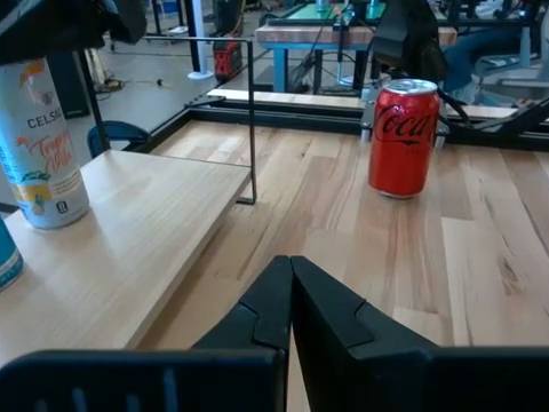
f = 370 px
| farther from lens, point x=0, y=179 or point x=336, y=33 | Point x=0, y=179 |
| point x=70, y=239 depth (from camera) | 31.1 cm |
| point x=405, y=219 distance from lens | 40.6 cm |
